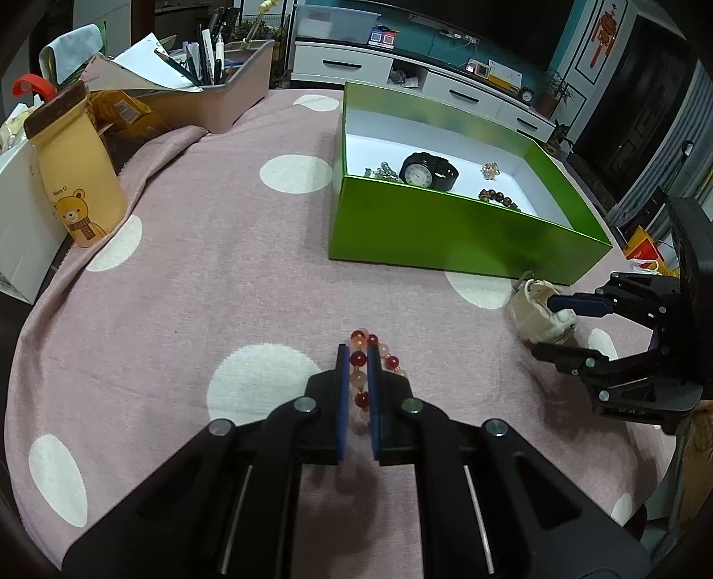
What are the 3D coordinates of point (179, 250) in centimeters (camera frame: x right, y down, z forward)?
(-13.3, -2.4, 17.5)

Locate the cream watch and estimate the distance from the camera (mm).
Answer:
(533, 312), 173 mm

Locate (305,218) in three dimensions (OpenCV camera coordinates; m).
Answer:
(-0.042, -0.052, 0.216)

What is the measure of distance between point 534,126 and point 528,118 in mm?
111

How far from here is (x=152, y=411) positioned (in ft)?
0.371

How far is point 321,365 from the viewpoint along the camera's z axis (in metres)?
0.154

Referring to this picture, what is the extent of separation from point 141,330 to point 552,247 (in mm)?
315

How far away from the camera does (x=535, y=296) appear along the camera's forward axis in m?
0.208

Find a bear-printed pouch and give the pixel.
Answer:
(76, 178)

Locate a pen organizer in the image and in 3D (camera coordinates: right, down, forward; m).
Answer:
[223,89], at (-0.152, -0.220, 0.228)

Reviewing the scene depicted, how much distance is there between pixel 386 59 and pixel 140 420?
186.1 centimetres

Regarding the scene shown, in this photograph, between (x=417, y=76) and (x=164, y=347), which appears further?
(x=417, y=76)

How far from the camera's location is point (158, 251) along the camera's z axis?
170 millimetres

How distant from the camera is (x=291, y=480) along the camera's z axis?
0.049m

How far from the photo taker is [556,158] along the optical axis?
196.6 centimetres

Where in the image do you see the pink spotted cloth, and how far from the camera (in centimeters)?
(201, 276), 16.8 centimeters

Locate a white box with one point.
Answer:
[18, 214]

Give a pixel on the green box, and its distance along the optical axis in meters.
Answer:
[446,232], 0.173 meters

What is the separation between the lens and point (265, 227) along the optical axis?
203 millimetres

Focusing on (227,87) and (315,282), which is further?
(227,87)

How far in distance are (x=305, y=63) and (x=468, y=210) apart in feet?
5.641

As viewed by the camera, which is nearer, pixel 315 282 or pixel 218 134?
pixel 315 282

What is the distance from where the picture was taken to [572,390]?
172 millimetres
